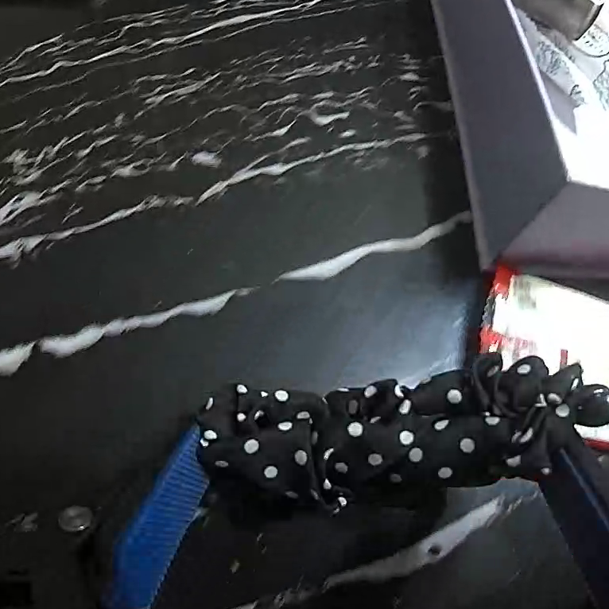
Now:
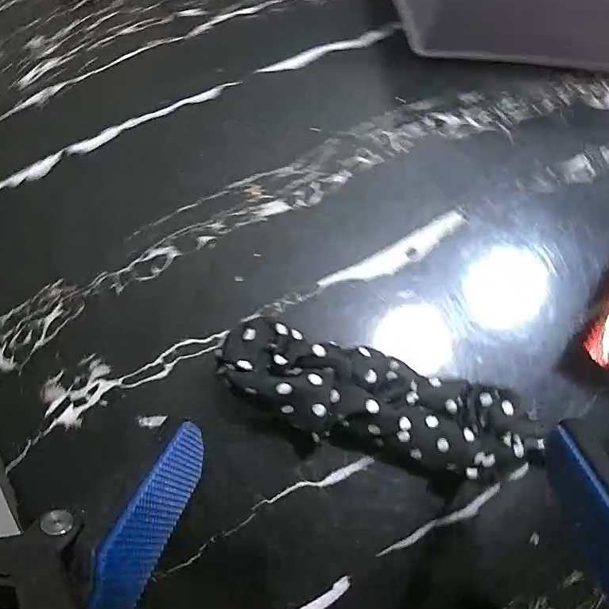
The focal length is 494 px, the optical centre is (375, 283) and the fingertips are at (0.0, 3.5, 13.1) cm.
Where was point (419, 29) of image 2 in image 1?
[488, 226]
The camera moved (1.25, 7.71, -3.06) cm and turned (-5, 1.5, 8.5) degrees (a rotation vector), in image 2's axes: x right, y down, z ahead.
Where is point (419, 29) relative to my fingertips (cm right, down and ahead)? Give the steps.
In image 1: (488, 226)
Lens distortion: too large to triangulate
Estimated depth: about 19.8 cm
Right of the camera: about 2.0 cm
Down from the camera: about -11.3 cm
Offset = (right, down, depth) - fingertips = (2.0, -11.3, 19.8) - (0.0, 3.5, 13.1) = (2.0, -14.8, 6.7) cm
Is that point where the fingertips would close? no
